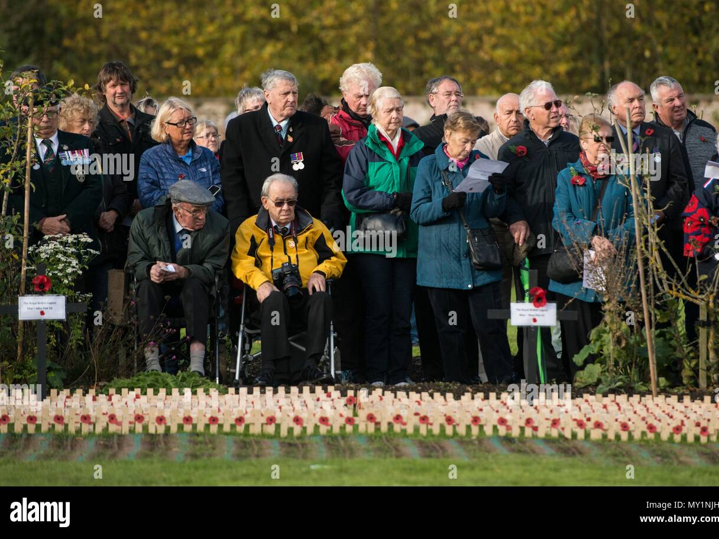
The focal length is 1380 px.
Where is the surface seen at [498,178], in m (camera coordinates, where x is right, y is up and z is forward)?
(1.14, 0.74, 11.28)

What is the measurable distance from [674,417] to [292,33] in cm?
3418

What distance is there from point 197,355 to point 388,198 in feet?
6.66

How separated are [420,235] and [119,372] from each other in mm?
2707

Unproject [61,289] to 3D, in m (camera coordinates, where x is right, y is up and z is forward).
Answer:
(-2.39, -0.16, 11.07)

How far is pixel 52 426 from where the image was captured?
9540mm

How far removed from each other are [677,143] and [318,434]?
13.9 feet

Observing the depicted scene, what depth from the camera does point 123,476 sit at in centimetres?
804

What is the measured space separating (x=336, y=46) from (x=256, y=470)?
3397 centimetres

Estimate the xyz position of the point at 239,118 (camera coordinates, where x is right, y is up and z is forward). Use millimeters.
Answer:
(-1029, 1292, 11793)

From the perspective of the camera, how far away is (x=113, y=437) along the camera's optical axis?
9272 millimetres

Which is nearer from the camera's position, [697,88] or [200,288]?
[200,288]

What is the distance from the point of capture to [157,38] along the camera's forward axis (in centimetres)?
4324

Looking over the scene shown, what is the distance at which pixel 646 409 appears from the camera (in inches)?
387

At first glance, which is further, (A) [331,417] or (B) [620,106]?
(B) [620,106]

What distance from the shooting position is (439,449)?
8865 mm

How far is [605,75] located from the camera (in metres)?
36.7

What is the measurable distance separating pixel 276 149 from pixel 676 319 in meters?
3.65

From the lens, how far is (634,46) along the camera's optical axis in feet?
120

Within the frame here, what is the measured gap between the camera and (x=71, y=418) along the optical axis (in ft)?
31.1
